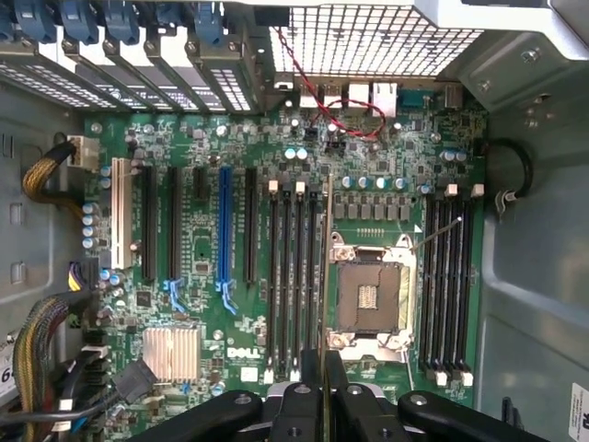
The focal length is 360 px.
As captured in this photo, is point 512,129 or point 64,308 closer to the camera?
point 64,308

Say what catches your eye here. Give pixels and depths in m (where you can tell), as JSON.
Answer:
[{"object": "ram", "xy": [327, 275]}, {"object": "CPU socket", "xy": [370, 296], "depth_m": 0.295}]

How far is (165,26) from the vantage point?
7.00 inches

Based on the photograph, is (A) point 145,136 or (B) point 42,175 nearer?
(B) point 42,175

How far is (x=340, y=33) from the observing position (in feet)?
0.626

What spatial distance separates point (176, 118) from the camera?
0.954 ft

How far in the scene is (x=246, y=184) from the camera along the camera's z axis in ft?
0.945

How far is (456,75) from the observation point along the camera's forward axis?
0.241 metres

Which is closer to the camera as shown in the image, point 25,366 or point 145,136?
point 25,366

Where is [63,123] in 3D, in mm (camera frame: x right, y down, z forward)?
(-178, -78, 276)

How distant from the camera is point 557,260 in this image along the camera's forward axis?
21.4 centimetres

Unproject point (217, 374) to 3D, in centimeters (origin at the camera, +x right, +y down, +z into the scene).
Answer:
(-6.3, 12.4, 30.0)

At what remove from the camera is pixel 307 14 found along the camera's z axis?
6.81 inches

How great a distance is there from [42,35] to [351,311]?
0.263 metres

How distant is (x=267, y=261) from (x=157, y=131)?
137 mm

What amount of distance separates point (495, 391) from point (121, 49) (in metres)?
0.336

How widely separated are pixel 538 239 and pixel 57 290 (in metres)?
0.343

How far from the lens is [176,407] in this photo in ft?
0.990
